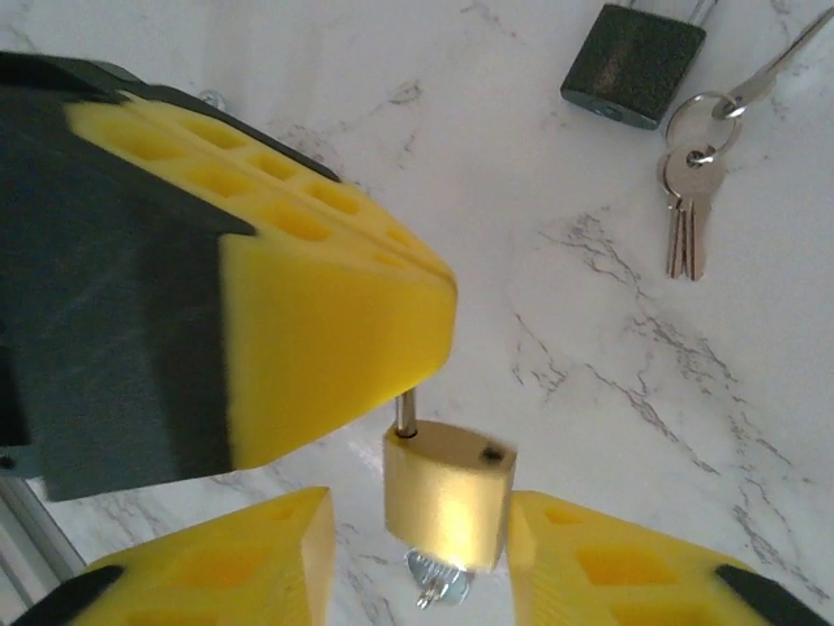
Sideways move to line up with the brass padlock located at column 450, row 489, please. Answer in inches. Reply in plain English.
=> 0.2 inches right to line up with the brass padlock located at column 450, row 489.
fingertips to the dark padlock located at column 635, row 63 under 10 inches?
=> Yep.
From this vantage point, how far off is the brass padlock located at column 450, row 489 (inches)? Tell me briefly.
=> Its depth is about 3.5 inches.
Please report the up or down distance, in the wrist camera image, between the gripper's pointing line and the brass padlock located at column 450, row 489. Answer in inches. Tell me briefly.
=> It's 0.3 inches up.
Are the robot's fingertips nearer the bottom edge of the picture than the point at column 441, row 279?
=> Yep.
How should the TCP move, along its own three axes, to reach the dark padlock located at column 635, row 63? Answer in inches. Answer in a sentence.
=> It's 2.5 inches right, 3.0 inches up and 3.8 inches forward in the gripper's frame.
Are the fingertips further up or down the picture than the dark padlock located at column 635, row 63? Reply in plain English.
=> In the picture, the fingertips appear further down.
